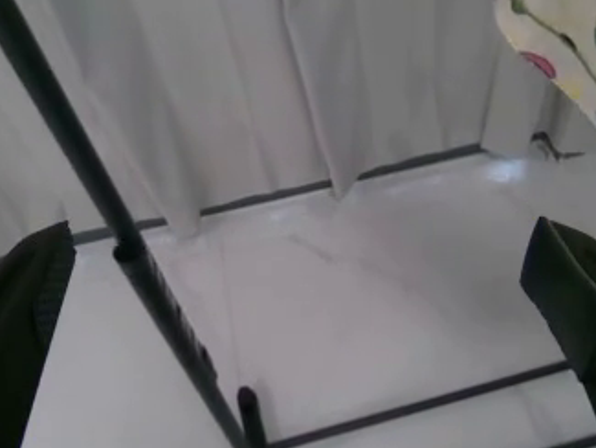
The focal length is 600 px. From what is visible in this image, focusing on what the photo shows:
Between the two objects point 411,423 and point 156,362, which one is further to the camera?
point 156,362

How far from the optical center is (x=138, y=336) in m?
1.261

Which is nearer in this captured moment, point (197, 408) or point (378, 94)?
point (197, 408)

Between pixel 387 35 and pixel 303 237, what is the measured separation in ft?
1.522

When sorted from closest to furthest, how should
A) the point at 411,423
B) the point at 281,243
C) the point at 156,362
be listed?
1. the point at 411,423
2. the point at 156,362
3. the point at 281,243

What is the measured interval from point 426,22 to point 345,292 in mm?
569

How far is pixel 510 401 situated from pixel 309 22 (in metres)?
0.800

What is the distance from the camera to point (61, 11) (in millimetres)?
1013

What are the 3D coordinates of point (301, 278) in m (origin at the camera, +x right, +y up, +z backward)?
(0.004, -0.120, -1.307)

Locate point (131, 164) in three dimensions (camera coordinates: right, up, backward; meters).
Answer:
(-0.363, 0.128, -1.270)

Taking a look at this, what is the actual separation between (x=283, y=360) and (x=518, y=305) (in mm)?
478

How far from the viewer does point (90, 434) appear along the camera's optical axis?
1.133m

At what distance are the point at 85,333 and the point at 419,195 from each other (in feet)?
2.694

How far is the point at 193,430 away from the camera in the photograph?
112.0cm

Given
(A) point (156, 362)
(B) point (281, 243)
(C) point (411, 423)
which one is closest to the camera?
(C) point (411, 423)

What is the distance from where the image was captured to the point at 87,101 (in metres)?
1.144

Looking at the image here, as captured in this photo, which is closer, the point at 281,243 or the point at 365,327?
the point at 365,327

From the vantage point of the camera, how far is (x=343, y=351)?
3.907ft

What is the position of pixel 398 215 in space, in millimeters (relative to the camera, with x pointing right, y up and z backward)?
(225, 17, -1383)

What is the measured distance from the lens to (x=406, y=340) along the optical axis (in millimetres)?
1192

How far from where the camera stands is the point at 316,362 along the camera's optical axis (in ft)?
3.872

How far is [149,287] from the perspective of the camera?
462mm

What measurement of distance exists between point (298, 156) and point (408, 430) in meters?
0.646
